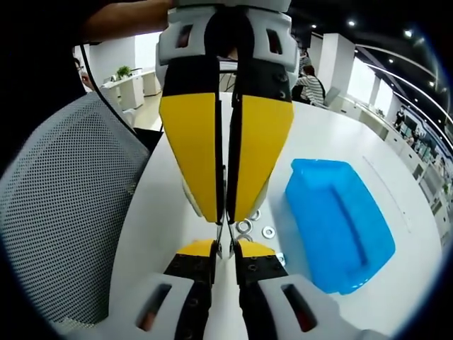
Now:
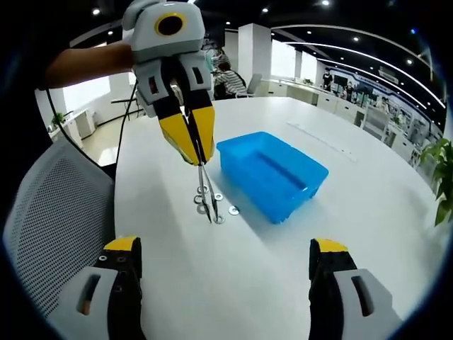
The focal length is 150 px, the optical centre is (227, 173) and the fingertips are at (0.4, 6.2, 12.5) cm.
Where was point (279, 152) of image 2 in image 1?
[356, 198]
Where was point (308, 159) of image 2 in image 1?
[382, 221]
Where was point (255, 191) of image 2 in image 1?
[315, 244]
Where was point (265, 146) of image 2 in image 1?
[344, 184]
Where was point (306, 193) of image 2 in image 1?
[367, 273]
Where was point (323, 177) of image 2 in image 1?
[388, 256]
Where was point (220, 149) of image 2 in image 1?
[294, 168]
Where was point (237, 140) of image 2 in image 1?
[316, 163]
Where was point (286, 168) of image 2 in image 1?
[354, 222]
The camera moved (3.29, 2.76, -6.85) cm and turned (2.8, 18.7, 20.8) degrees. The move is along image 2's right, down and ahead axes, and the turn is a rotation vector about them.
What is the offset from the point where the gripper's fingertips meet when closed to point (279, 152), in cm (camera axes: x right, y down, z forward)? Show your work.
Same point in image 1: (356, 198)
Lens distortion: too large to triangulate
Estimated depth ≈ 28.6 cm
Right of the camera ≈ 10.4 cm
Down from the camera ≈ -4.1 cm
Offset = (right, down, depth) - fingertips = (10.4, -4.1, 28.6) - (0.4, 6.2, 12.5) = (10.0, -10.3, 16.1) cm
Between the fingers? no
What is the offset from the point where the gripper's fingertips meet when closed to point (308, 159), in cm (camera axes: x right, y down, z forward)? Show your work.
Same point in image 1: (382, 221)
Lens distortion: noticeable, but triangulation still works here
Without the rotation = (382, 221) rotated by (-2.8, -18.7, -20.8) degrees = (311, 179)
Disparity in y = 179 - 159 = 20 px
Pixels from centre = 179 - 173 = 6 px
Depth = (focal length · move down - pixels from centre · move ahead) / disparity = (150 · 2.76 - 6 · (-6.85)) / 20 = (414 - (-41.1)) / 20 = 455.1 / 20 = 22.8 cm
Right of the camera ≈ 13.7 cm
Down from the camera ≈ -2.4 cm
Offset = (right, down, depth) - fingertips = (13.7, -2.4, 22.8) - (0.4, 6.2, 12.5) = (13.3, -8.6, 10.3) cm
Between the fingers? no
